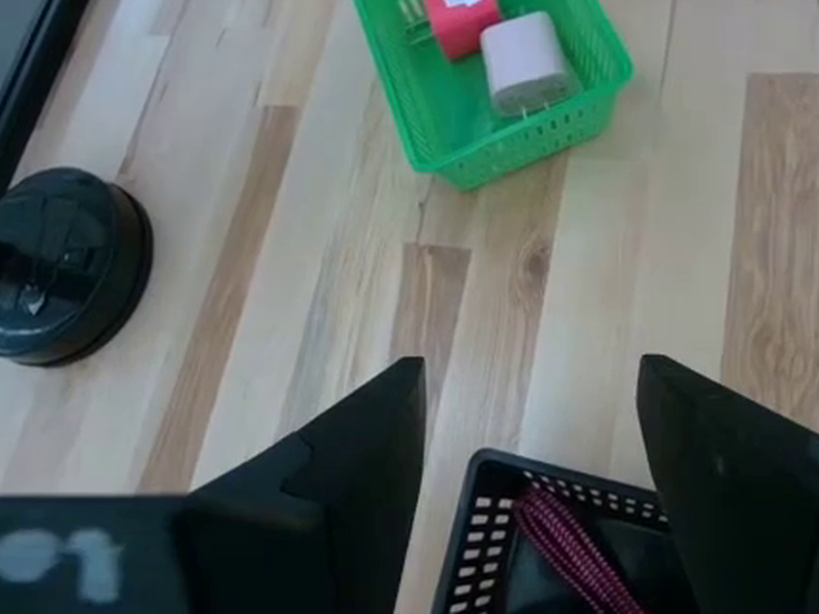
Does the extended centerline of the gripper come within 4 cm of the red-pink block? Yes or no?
No
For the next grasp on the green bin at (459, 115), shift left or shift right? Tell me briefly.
Hmm, left.
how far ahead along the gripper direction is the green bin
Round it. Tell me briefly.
28 cm in the pointing direction.
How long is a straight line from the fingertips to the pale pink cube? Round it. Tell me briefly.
26 cm from the fingertips.
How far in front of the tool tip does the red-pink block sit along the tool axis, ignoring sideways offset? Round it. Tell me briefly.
That'd be 29 cm.
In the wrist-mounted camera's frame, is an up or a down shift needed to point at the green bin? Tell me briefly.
Head up to aim at the green bin.
